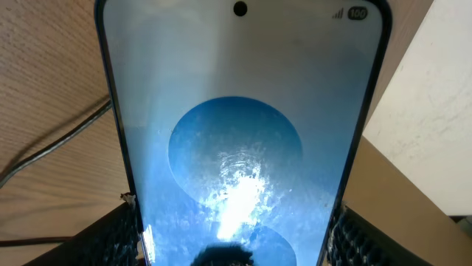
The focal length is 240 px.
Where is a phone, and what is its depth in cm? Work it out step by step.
Location: (241, 77)
Edges: (119, 133), (361, 133)
Size in the image = 361 - 119 = 242 px
True size ≈ 7.9 cm
Distance from the camera = focal length × true size / size in the image = 240 × 7.9 / 242 = 7.8 cm
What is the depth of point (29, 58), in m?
0.131
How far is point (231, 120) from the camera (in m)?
0.076
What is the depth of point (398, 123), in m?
0.650
